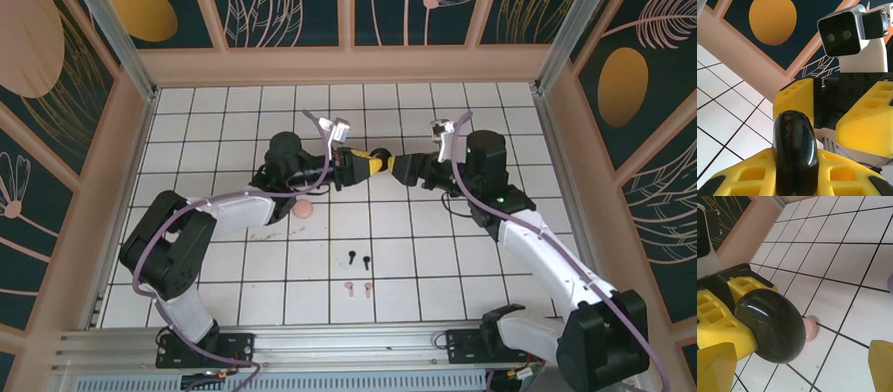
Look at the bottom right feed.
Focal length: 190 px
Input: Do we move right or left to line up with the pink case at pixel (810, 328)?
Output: Right
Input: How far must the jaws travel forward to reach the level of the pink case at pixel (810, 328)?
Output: Approx. 9.0 inches
